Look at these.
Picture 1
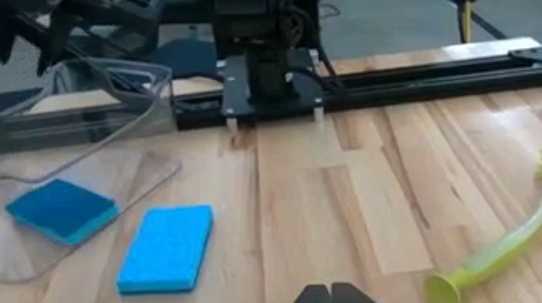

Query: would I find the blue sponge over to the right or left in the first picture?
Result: left
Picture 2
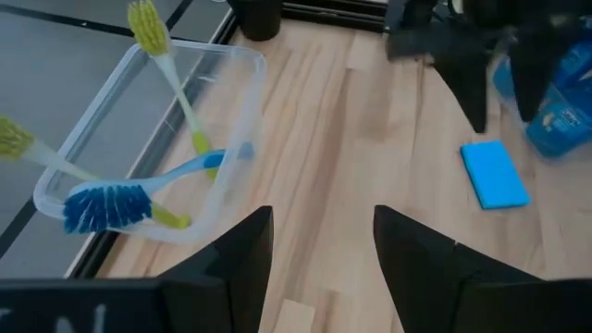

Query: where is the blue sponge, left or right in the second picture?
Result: right
